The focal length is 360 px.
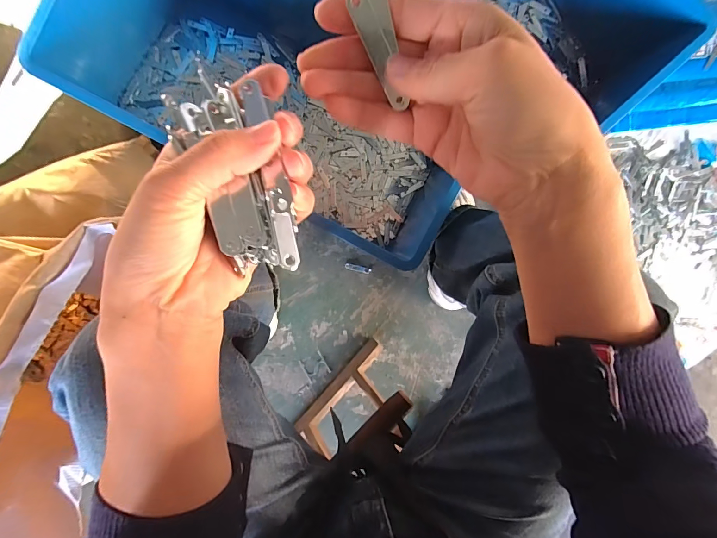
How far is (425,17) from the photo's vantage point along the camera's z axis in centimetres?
16.3

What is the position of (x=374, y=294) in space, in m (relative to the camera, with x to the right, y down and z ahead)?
(0.032, 0.052, 0.728)

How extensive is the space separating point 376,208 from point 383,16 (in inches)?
20.81

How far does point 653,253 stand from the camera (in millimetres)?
726

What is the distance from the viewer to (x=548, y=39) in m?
0.680

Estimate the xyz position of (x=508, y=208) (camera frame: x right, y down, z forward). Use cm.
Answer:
(7.2, -2.9, 17.2)

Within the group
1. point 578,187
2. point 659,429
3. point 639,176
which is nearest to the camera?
point 578,187

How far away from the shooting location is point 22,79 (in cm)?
67.4

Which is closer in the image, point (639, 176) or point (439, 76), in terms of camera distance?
point (439, 76)

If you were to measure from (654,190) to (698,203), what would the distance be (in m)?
0.116

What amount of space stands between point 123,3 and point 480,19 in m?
0.654

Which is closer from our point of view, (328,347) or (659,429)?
(659,429)

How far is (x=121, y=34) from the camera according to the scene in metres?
0.579

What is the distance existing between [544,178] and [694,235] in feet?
2.853

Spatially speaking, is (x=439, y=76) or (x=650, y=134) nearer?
(x=439, y=76)

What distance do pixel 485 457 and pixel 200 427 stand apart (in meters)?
0.254

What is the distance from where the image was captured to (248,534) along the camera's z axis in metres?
0.298

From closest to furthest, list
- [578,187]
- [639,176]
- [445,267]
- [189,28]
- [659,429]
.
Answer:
[578,187] < [659,429] < [445,267] < [189,28] < [639,176]

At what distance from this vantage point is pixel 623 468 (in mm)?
196

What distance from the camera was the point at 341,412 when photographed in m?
0.742

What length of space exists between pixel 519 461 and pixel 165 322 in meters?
0.295

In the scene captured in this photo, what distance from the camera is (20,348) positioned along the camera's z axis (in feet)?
1.199

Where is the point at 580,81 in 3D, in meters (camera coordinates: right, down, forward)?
(0.438, -0.370, 0.711)
